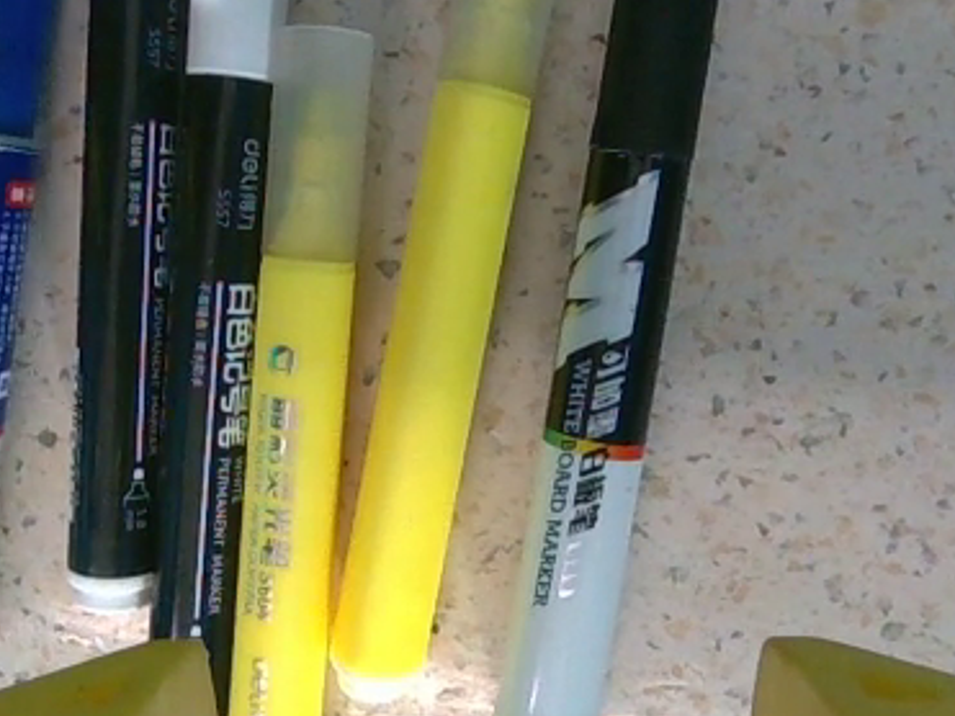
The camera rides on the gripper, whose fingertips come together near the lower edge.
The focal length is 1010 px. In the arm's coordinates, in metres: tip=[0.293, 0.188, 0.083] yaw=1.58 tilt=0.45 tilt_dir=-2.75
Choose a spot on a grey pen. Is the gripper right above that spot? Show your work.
Grey pen: pixel (583, 488)
Where the gripper would land: (548, 531)
Error right in the picture ≈ 0.005 m
Error up in the picture ≈ 0.007 m
Picture right, in the arm's axes = (cos(yaw), sin(yaw)) = (cos(1.58), sin(1.58)) = (-0.009, 1.000)
Picture up, in the arm's axes = (-sin(yaw), cos(yaw)) = (-1.000, -0.009)
Move = error right * picture right + error up * picture up = 0.005 * (-0.009, 1.000) + 0.007 * (-1.000, -0.009) = (-0.007, 0.005) m
New position = tip + move = (0.293, 0.188) + (-0.007, 0.005) = (0.286, 0.193) m
Distance to move = sqrt((-0.007)^2 + 0.005^2) = 0.009 m
Lined up (within 0.02 m)? 0.009 < 0.02, so yes
